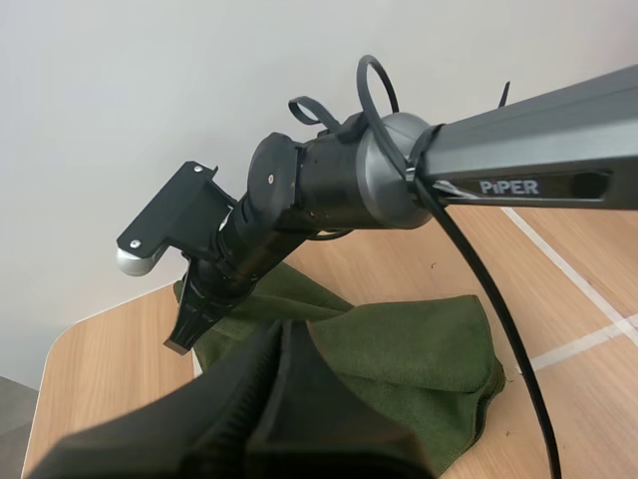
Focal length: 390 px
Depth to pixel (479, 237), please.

19.5 inches

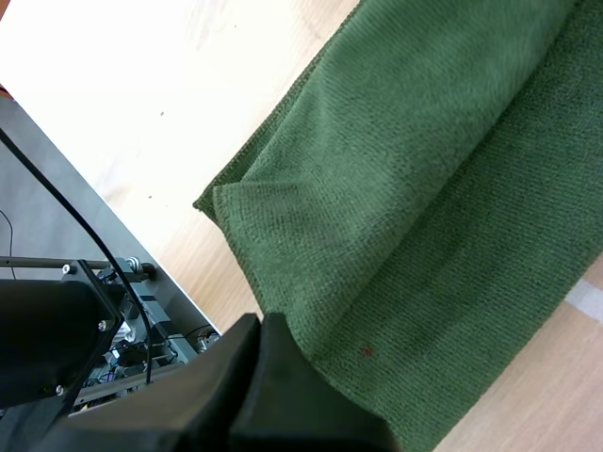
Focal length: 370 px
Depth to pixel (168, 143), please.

11.1 inches

